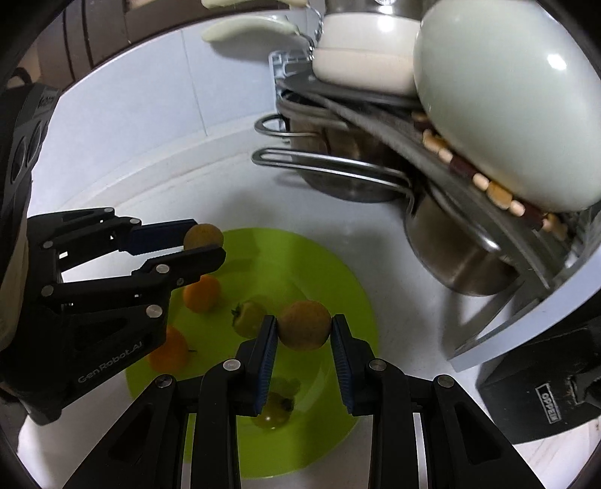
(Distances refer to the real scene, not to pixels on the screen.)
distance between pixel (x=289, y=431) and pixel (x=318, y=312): 9.6 centimetres
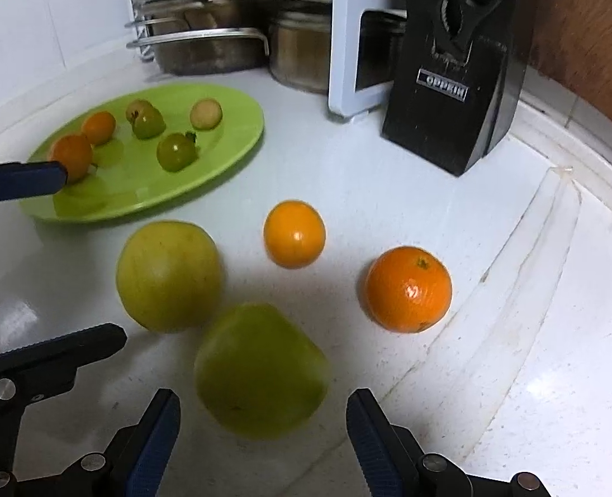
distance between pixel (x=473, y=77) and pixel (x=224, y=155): 19.3 centimetres
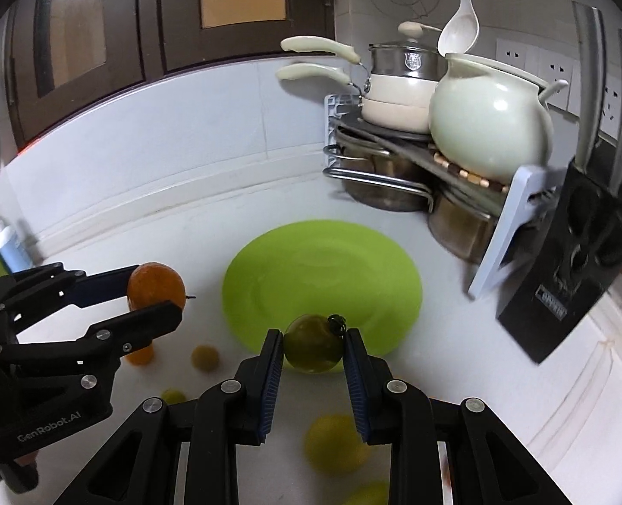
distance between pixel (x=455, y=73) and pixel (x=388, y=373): 27.9 centimetres
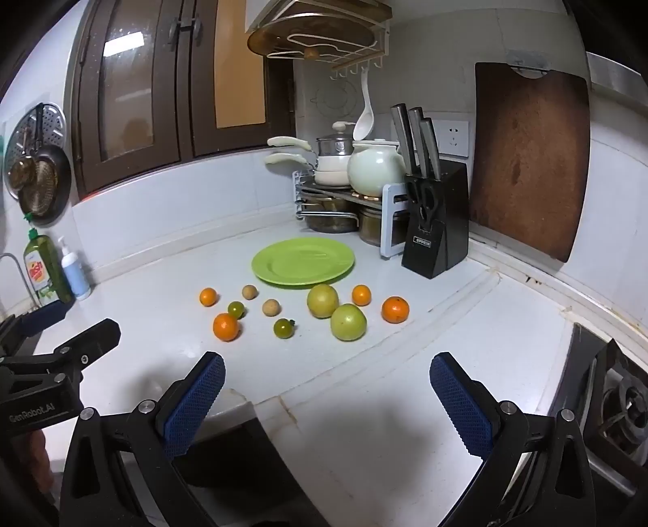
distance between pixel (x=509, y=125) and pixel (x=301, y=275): 54.1 centimetres
